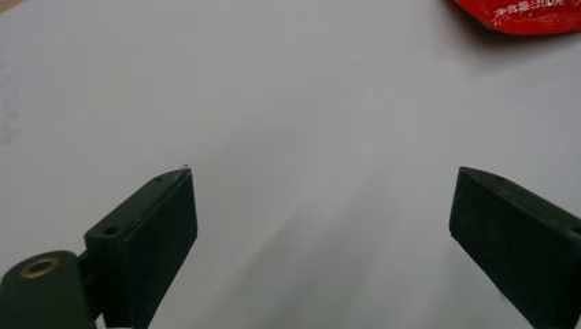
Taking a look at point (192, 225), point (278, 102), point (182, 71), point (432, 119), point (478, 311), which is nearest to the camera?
point (192, 225)

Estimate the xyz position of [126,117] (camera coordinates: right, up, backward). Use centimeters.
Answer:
(-10.9, 3.2, -19.6)

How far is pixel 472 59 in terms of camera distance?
0.606 ft

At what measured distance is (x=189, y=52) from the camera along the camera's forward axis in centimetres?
22.4

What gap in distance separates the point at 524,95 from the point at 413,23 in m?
0.09

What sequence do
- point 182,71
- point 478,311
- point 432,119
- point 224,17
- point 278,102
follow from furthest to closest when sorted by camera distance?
point 224,17, point 182,71, point 278,102, point 432,119, point 478,311

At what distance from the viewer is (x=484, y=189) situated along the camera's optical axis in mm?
81

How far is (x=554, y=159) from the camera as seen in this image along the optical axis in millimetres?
144

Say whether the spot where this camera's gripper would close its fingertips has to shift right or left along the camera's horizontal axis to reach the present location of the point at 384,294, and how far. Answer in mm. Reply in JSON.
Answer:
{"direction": "right", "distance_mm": 29}

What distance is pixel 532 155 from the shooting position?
14.6 cm

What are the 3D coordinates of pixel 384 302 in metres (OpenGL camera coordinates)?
(0.038, -0.056, -0.121)

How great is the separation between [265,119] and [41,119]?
16.0cm

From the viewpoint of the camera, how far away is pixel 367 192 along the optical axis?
0.15 metres

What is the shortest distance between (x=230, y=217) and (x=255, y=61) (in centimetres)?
11.7

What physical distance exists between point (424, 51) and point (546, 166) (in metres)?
0.10

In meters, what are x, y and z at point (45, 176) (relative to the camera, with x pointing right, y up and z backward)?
(-0.148, -0.007, -0.179)

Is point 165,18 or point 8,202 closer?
point 8,202

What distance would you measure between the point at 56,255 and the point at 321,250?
98mm

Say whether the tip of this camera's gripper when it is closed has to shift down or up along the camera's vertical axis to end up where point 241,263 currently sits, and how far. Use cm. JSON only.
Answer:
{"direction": "down", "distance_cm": 3.8}

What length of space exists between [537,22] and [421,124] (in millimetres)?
92

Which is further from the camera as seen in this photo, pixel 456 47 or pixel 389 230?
pixel 456 47

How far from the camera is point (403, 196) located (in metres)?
0.14

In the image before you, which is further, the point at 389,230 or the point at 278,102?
the point at 278,102

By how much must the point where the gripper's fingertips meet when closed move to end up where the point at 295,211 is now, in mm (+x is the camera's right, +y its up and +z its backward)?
(-7, -16, -33)

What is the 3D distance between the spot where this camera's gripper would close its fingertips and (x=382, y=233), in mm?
46

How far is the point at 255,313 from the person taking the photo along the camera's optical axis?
0.12 meters

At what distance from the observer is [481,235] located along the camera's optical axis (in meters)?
0.08
